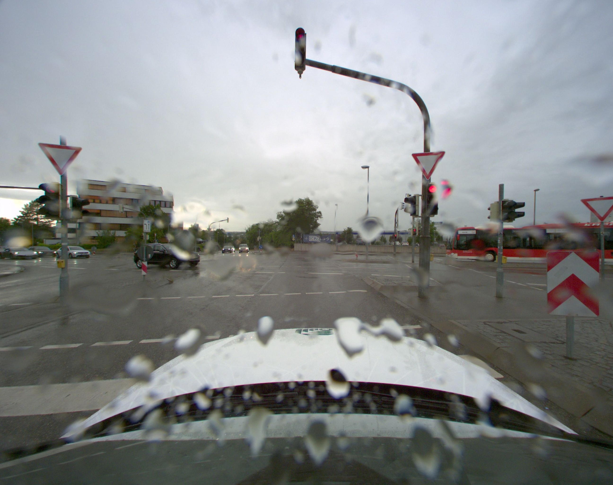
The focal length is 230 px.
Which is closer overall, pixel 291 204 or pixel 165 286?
pixel 165 286

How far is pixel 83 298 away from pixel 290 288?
5.86 metres

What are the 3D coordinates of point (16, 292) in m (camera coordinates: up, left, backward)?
(-1.76, 10.35, -8.08)

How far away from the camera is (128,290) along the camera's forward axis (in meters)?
7.01

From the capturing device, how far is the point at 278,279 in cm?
967

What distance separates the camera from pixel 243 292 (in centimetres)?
708

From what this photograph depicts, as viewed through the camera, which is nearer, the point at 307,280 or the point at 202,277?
the point at 307,280

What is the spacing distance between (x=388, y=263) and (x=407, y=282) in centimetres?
975

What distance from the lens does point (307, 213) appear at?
158ft

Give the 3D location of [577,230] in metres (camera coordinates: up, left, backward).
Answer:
(0.89, -22.21, -19.11)

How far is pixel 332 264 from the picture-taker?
16.5 m

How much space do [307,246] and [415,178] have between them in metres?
38.7

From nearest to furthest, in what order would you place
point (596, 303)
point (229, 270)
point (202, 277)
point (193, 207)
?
point (596, 303)
point (202, 277)
point (229, 270)
point (193, 207)

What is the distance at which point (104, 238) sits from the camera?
50363 millimetres

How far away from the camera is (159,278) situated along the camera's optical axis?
918 centimetres

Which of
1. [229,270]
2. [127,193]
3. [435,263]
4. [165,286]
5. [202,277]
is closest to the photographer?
[165,286]

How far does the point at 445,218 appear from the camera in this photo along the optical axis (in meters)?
6.23

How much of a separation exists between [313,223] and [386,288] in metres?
43.2

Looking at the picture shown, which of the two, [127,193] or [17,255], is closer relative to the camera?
[17,255]

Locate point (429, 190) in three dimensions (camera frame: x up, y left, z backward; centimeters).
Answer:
(135, -319, -614)

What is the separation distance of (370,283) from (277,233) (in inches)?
2605

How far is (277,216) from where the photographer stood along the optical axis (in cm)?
5865

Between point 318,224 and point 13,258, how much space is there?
42.2 meters
